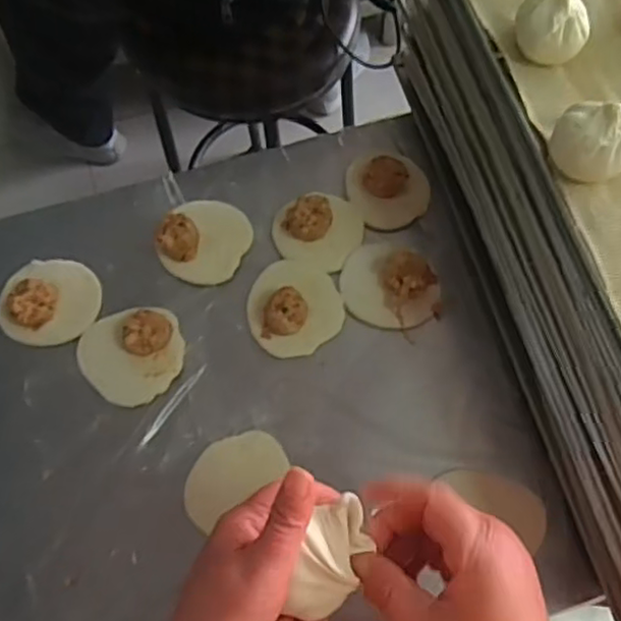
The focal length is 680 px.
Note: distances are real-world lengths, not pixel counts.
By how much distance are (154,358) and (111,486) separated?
0.112 metres

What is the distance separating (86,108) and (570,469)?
1272mm

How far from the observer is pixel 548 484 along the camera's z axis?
0.558 meters

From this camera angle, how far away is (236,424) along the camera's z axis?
58.9 cm

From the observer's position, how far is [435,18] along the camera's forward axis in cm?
59.8

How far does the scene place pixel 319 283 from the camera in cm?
63.6

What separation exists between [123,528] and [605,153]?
18.00 inches

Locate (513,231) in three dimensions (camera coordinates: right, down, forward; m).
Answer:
(0.165, -0.064, 0.546)

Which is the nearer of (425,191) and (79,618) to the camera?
(79,618)

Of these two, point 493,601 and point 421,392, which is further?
point 421,392

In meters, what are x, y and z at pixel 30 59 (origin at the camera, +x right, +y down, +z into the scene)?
(-0.546, -0.489, 1.392)

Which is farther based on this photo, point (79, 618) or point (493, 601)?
point (79, 618)

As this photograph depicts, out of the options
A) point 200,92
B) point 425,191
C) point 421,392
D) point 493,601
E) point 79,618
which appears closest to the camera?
point 493,601

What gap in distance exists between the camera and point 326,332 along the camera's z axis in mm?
620

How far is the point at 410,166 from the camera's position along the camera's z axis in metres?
0.666

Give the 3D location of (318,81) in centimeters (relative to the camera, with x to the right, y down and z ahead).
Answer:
(1.1, -30.7, 93.1)

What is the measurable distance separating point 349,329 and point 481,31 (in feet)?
0.880

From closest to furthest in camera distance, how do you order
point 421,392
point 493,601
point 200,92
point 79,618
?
1. point 493,601
2. point 79,618
3. point 421,392
4. point 200,92

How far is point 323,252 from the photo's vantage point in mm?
649

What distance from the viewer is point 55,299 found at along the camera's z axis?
62.7 cm

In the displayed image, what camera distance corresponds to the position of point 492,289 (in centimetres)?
60.5

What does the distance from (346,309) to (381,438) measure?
0.399ft

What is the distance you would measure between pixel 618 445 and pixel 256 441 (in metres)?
0.287
